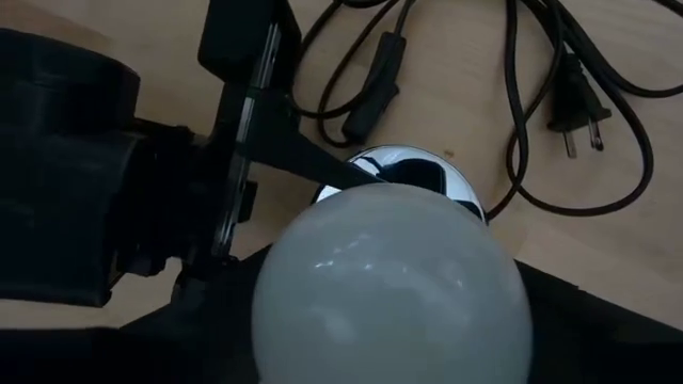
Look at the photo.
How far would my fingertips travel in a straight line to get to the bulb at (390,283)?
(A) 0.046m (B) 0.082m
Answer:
A
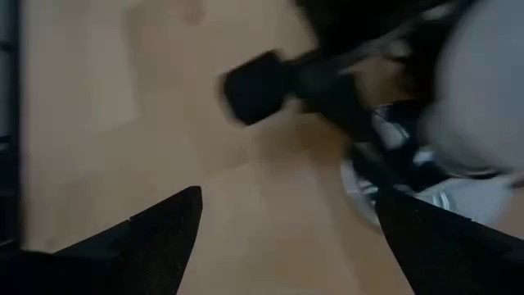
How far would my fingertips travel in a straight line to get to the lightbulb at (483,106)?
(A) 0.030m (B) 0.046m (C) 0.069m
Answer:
C
